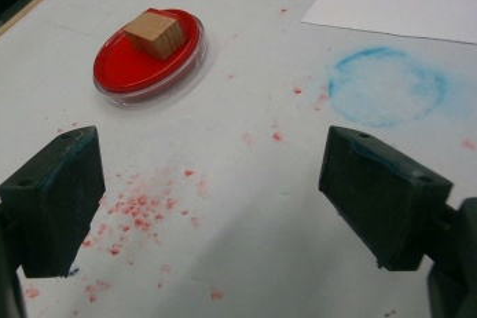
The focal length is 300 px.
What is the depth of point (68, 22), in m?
0.293
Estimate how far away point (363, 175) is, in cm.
8.3
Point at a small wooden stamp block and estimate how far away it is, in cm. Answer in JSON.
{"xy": [154, 33], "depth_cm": 17.0}
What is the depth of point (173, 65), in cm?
17.1
